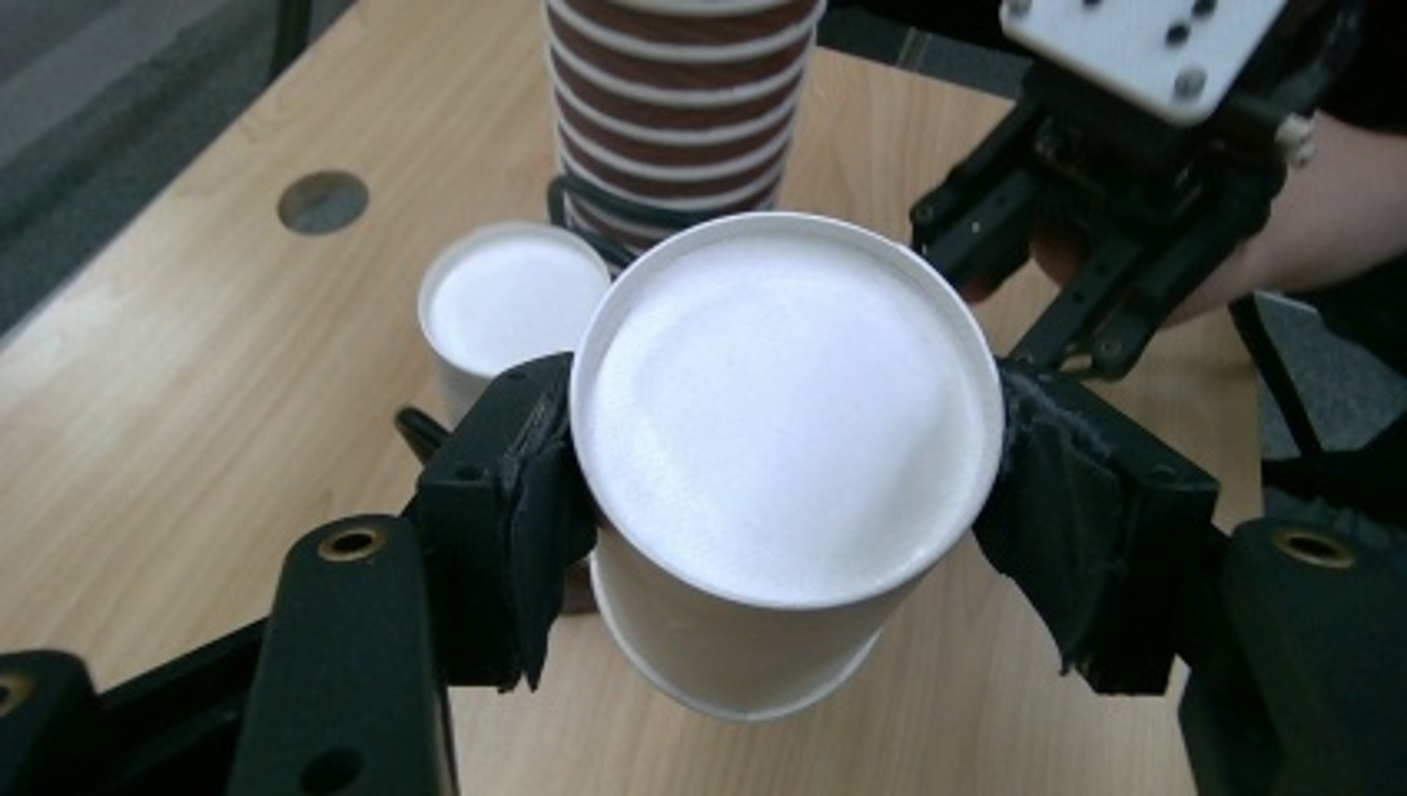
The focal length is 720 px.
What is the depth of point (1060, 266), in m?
0.243
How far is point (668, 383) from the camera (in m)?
0.092
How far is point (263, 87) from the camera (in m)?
1.382
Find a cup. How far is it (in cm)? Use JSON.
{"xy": [788, 393], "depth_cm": 9.1}
